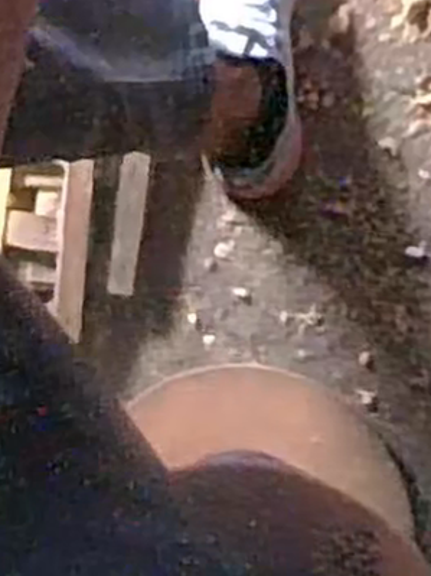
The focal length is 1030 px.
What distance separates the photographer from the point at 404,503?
0.926m

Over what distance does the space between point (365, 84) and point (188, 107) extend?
0.712 ft

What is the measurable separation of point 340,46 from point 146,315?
28.6 centimetres

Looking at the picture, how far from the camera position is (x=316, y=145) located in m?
0.884

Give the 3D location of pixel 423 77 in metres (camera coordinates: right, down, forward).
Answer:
(0.175, -0.177, 0.869)

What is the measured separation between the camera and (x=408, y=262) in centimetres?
90.5

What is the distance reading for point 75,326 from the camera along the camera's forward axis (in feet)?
2.967

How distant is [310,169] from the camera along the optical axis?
0.891m

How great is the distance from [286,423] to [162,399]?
0.110 meters

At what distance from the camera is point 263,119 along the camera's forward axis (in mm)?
798

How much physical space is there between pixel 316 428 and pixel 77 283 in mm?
241

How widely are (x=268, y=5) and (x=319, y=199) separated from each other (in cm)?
18.7

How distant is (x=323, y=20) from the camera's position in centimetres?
85.5

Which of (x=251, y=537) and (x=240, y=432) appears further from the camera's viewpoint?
(x=240, y=432)

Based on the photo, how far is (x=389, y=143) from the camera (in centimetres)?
88.4

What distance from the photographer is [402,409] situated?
92.3 centimetres

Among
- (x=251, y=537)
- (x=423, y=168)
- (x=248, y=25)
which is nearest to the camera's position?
(x=251, y=537)

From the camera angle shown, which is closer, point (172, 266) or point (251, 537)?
point (251, 537)

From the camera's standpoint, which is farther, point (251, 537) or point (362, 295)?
point (362, 295)

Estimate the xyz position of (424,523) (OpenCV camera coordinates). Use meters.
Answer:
(0.176, 0.197, 0.929)

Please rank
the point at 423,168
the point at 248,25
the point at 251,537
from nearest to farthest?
the point at 251,537
the point at 248,25
the point at 423,168

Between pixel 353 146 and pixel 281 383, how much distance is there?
214mm

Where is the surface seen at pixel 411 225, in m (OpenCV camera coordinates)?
(0.167, -0.054, 0.899)
